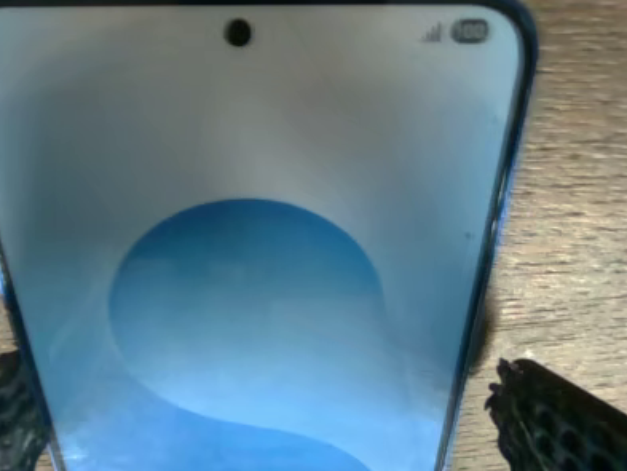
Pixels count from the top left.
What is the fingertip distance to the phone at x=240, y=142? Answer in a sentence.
From the fingertips, the distance to the phone at x=240, y=142 comes to 2.0 inches.
